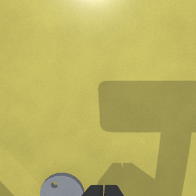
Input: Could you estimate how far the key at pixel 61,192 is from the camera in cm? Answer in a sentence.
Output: From the viewpoint of this photo, the key at pixel 61,192 is 16.3cm away.
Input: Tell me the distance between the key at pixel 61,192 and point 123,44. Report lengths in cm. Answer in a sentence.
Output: The real-world distance between the key at pixel 61,192 and point 123,44 is approximately 9.3cm.
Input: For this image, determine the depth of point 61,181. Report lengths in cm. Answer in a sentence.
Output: The distance between the lens and point 61,181 is 16.2cm.
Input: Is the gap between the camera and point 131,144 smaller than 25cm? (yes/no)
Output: yes
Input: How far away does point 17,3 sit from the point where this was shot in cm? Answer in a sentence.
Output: Point 17,3 sits 14.4cm from the camera.
